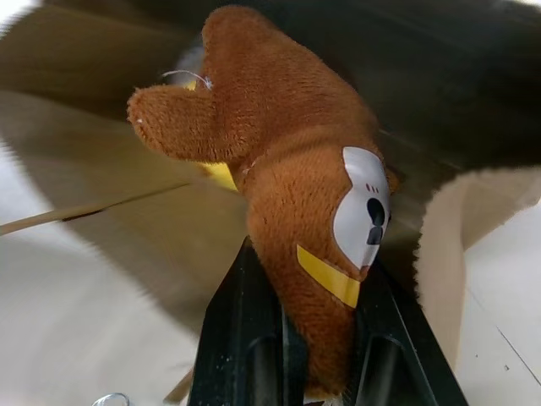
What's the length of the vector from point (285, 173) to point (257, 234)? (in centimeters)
1.6 cm.
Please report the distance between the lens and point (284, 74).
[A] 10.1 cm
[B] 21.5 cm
A
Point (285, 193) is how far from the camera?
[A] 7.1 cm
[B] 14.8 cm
A
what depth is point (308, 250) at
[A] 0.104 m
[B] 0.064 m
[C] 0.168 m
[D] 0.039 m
B
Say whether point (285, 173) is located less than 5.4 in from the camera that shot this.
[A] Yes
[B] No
A
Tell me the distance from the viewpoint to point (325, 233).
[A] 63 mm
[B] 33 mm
A
